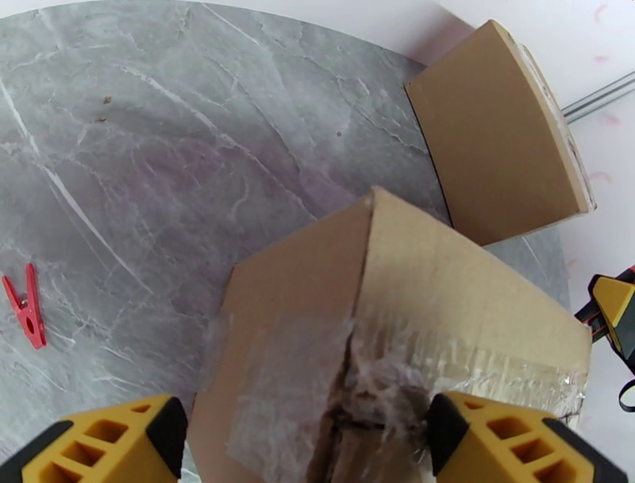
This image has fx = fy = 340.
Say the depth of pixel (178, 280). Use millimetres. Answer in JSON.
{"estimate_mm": 218}
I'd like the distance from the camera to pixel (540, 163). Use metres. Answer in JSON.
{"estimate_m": 0.254}
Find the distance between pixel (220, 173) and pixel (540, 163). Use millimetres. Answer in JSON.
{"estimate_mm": 294}
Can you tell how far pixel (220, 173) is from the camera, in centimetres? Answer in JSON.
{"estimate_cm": 25.0}
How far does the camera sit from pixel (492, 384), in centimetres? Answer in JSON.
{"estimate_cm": 11.2}
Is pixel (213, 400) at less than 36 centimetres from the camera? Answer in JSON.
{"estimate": true}
